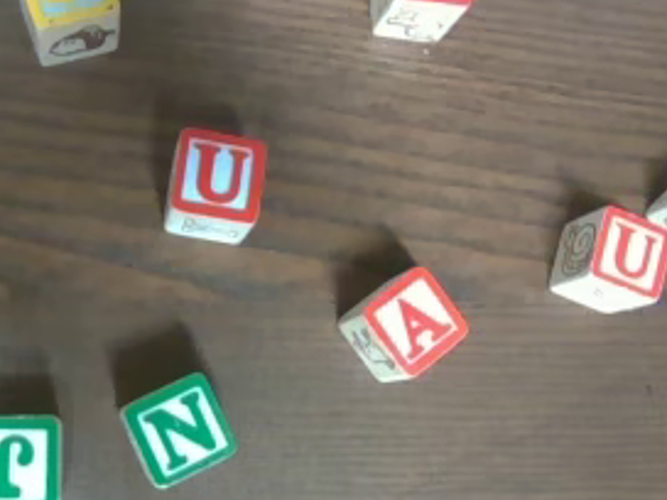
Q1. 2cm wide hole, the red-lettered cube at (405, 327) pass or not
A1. No

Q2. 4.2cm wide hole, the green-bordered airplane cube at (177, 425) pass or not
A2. Yes

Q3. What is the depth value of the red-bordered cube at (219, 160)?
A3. 27.5cm

